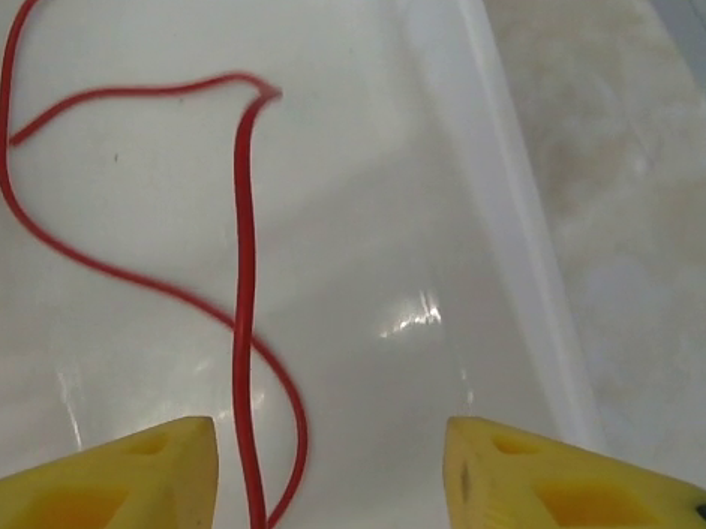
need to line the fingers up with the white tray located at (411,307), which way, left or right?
That's right.

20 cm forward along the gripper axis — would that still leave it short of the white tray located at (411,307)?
Nope.

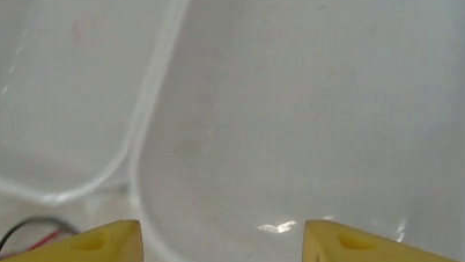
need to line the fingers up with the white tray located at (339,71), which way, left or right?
That's right.

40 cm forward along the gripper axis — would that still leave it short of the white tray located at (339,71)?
Nope.

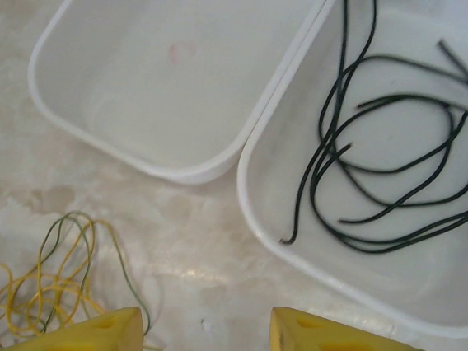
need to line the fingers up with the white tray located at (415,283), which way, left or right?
That's right.

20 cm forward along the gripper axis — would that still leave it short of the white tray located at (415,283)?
Nope.

